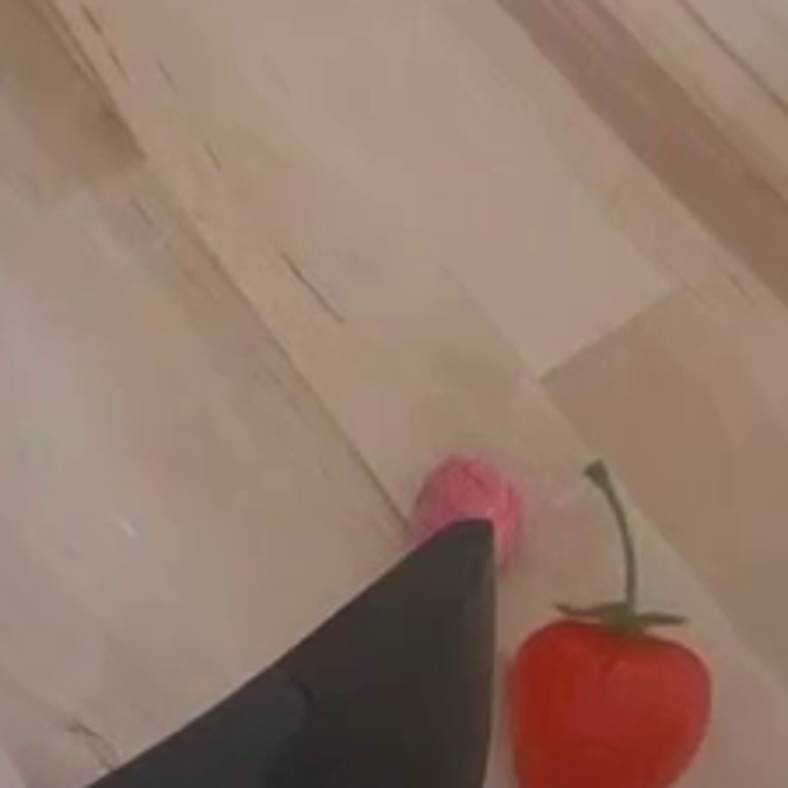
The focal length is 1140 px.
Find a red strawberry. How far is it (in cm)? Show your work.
Pixel: (607, 716)
Endpoints: (536, 627), (709, 694)
Size in the image = sqrt((709 - 536)**2 + (694 - 627)**2) = 186 px
True size ~ 3.7 cm
Distance = focal length * true size / size in the image = 1140 * 3.7 / 186 = 22.7 cm
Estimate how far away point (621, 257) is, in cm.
30.3
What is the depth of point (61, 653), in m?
0.236
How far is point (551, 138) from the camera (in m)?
0.316
